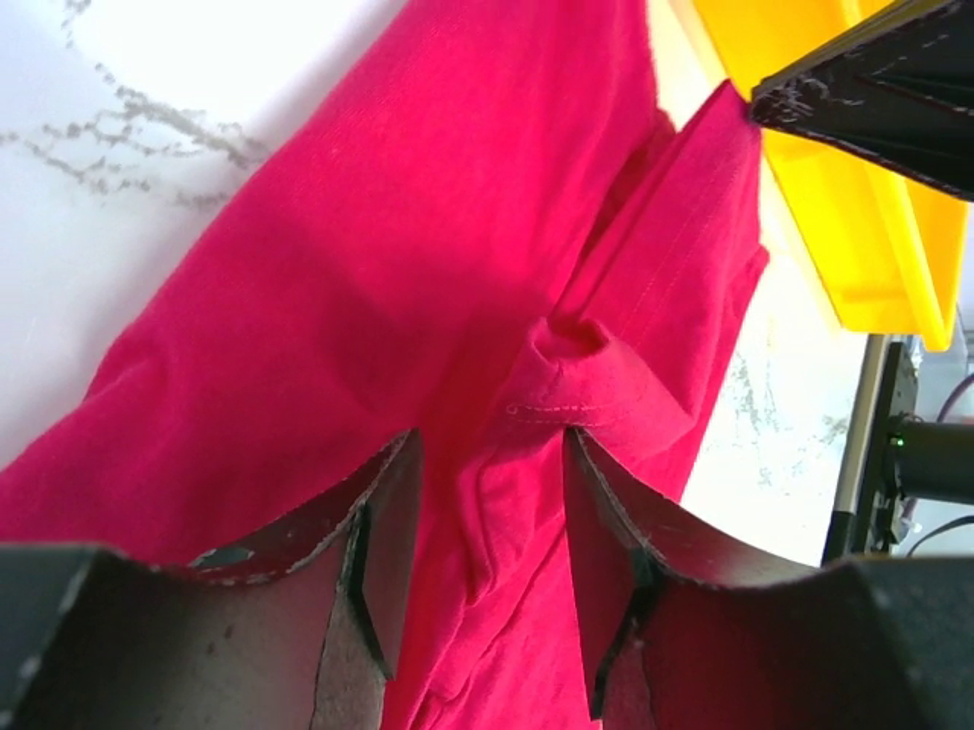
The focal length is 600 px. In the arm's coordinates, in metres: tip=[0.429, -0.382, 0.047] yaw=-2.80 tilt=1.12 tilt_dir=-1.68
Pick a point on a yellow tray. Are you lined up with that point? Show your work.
Yellow tray: pixel (884, 236)
Where the gripper would land, going straight down: (438, 439)
Offset right in the image ≈ 0.294 m
Offset up in the image ≈ 0.105 m
Image right, in the arm's axes = (cos(yaw), sin(yaw)) = (cos(-2.80), sin(-2.80)) = (-0.942, -0.335)
Image up, in the arm's axes = (-sin(yaw), cos(yaw)) = (0.335, -0.942)
Move = offset right · image right + offset up · image up = 0.294 · (-0.942, -0.335) + 0.105 · (0.335, -0.942) = (-0.242, -0.197) m
New position = tip + move = (0.429, -0.382) + (-0.242, -0.197) = (0.187, -0.579) m
Distance to move = √((-0.242)² + (-0.197)²) = 0.312 m
Lined up (within 0.02 m)? 0.312 ≥ 0.02, so no
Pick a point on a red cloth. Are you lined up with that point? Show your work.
Red cloth: pixel (489, 254)
Where the gripper would land, going straight down: (438, 439)
Offset right in the image ≈ 0.018 m
Offset up in the image ≈ 0.055 m
Image right, in the arm's axes = (cos(yaw), sin(yaw)) = (cos(-2.80), sin(-2.80)) = (-0.942, -0.335)
Image up, in the arm's axes = (-sin(yaw), cos(yaw)) = (0.335, -0.942)
Move = offset right · image right + offset up · image up = 0.018 · (-0.942, -0.335) + 0.055 · (0.335, -0.942) = (0.001, -0.058) m
New position = tip + move = (0.429, -0.382) + (0.001, -0.058) = (0.430, -0.440) m
Distance to move = √(0.001² + (-0.058)²) = 0.058 m
Lined up (within 0.02 m)? 0.058 ≥ 0.02, so no
